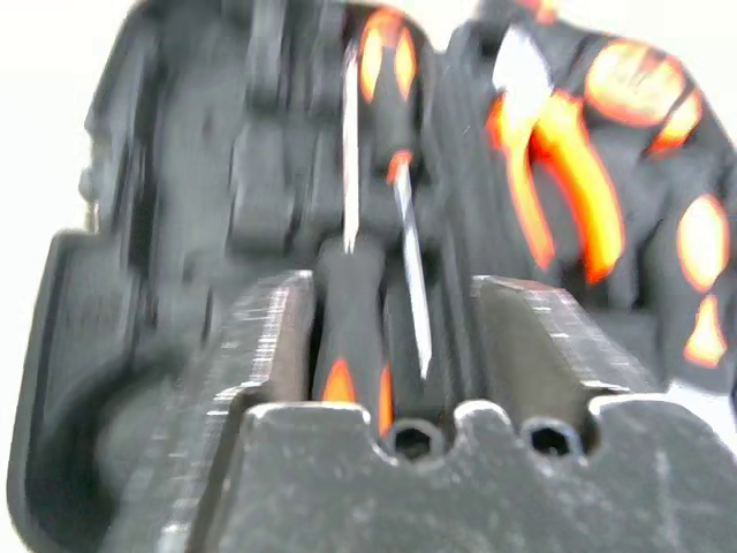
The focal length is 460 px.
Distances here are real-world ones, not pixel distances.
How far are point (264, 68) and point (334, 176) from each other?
8.4 cm

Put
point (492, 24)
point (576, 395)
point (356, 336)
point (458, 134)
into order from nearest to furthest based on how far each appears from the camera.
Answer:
point (576, 395)
point (356, 336)
point (458, 134)
point (492, 24)

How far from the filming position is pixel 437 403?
0.120m

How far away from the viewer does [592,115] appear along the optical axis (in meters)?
0.177

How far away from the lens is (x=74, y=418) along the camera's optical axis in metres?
0.131

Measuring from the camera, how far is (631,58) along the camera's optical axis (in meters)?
0.194

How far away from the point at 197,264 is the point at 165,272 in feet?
0.035

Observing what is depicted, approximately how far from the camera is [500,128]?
0.165 m

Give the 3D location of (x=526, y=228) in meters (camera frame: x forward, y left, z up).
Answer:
(0.144, -0.053, 0.015)

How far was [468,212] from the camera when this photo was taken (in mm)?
143

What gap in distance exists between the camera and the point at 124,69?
18.6 cm

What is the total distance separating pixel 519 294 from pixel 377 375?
0.048m

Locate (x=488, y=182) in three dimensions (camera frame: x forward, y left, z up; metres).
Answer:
(0.150, -0.042, 0.031)

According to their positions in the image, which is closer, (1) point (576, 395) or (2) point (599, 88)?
(1) point (576, 395)

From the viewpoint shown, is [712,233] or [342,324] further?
[712,233]

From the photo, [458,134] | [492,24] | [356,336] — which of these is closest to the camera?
[356,336]

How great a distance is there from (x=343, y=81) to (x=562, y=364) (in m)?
0.178

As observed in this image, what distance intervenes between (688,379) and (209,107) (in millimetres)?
208

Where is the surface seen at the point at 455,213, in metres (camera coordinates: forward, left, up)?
(0.143, -0.029, 0.019)

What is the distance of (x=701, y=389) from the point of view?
133 mm

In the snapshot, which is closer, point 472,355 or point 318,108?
point 472,355

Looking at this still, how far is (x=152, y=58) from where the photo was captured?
0.643 ft
